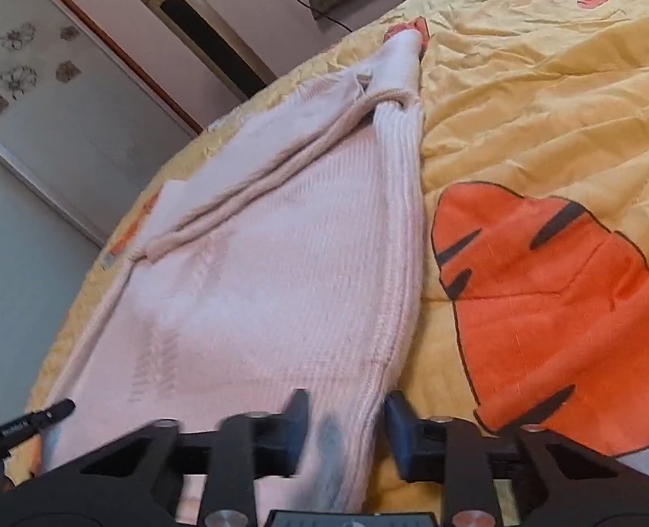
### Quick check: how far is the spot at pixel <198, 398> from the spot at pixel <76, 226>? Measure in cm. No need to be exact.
About 117cm

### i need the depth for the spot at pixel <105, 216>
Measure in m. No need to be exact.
About 1.26m

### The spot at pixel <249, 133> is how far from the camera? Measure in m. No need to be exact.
About 0.58m

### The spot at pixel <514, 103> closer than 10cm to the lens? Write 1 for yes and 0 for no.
0

